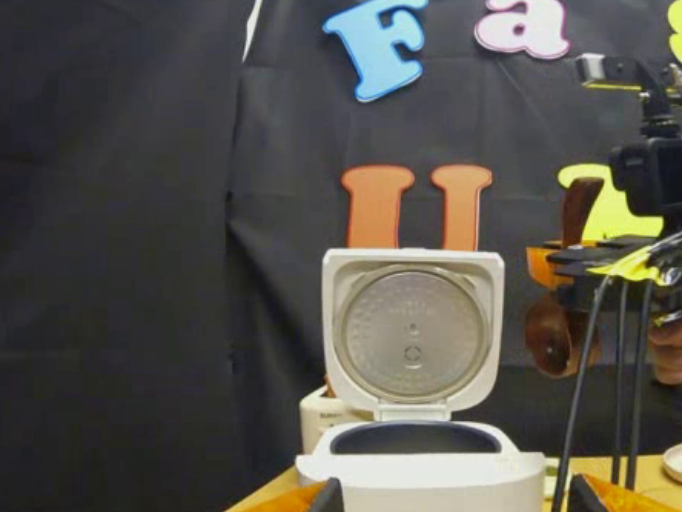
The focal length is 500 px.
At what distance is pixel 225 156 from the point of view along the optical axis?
102.7 centimetres

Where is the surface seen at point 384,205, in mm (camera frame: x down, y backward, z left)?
(-116, -985, -86)

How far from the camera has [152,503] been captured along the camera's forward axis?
0.79m

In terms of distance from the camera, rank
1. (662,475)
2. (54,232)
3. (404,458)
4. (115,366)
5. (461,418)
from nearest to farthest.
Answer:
(404,458) → (662,475) → (54,232) → (115,366) → (461,418)

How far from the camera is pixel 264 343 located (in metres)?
1.01

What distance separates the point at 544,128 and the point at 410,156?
0.28 metres

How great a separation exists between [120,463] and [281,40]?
3.546 ft

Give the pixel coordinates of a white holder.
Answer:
(315, 417)

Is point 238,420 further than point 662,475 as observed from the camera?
Yes

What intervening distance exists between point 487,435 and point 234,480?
2.225 feet

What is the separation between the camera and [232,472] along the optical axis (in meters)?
0.96

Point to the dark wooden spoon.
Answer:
[550,337]

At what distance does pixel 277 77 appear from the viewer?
108.5 cm

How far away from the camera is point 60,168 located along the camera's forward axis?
0.71 meters

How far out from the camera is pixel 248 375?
3.322 feet

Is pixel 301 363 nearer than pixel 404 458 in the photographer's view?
No

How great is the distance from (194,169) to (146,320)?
344 mm

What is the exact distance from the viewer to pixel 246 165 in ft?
3.50

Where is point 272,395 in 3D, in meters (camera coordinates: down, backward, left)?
(0.327, -0.994, 0.156)
